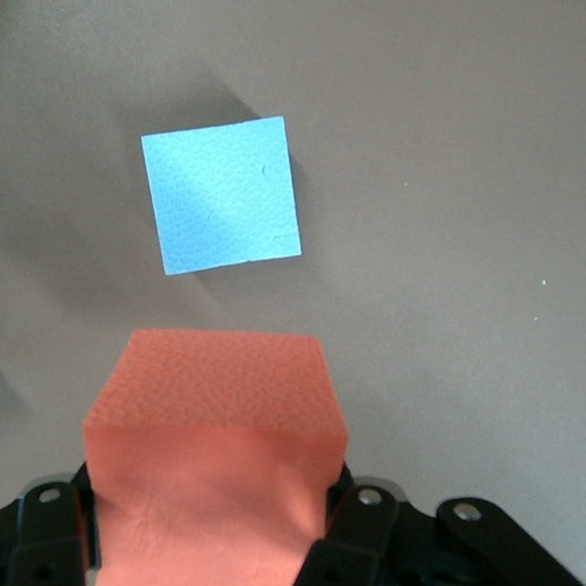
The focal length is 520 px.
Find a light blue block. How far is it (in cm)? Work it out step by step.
Pixel: (219, 180)
Edge pixels: (154, 206), (292, 185)
Apparent size = sqrt((292 - 154)^2 + (206 - 185)^2) = 140 px
Real size ≈ 5.9 cm
Depth = focal length * real size / apparent size = 520 * 5.9 / 140 = 21.9 cm
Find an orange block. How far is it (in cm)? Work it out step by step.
Pixel: (217, 433)
Edge pixels: (88, 458), (343, 458)
Apparent size = 343 - 88 = 255 px
Real size ≈ 5.7 cm
Depth = focal length * real size / apparent size = 520 * 5.7 / 255 = 11.6 cm
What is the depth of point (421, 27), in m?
0.268
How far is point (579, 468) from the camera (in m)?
0.325
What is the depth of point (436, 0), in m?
0.266
